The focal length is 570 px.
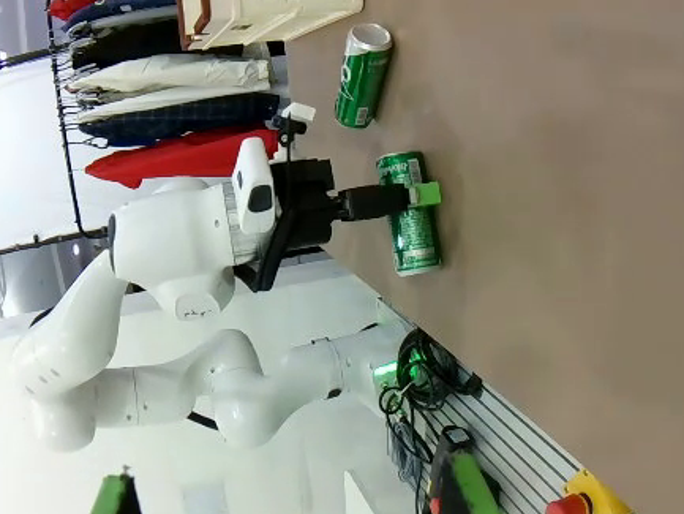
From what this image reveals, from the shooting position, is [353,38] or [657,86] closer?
[657,86]

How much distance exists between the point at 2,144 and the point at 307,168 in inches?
97.53

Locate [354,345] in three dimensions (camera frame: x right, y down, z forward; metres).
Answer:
(0.025, 0.168, 1.078)

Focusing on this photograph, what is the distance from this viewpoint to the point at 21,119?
2421 mm

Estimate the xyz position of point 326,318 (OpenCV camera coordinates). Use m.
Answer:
(-0.062, 0.246, 2.267)

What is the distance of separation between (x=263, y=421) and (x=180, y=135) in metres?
1.417

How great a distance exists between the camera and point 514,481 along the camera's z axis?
791 mm

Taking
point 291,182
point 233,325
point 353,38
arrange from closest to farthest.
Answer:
point 291,182, point 353,38, point 233,325

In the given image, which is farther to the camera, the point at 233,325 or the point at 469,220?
the point at 233,325

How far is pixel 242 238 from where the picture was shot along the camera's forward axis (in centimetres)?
55.4

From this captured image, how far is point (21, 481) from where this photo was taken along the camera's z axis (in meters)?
1.914

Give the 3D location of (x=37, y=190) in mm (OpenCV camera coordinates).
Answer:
(-1486, -350, 2504)

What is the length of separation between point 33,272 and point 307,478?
3.460 meters

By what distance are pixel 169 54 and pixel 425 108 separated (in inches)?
60.51

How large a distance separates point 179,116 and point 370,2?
1475 millimetres

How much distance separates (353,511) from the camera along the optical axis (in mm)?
1348

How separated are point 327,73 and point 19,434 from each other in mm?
1870

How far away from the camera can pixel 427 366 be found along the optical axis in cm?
96.4

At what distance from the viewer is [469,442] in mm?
900

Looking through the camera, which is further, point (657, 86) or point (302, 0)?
point (302, 0)

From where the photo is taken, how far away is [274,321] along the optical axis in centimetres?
219.2

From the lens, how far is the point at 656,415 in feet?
1.132

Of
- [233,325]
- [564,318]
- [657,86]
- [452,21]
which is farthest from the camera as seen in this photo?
[233,325]
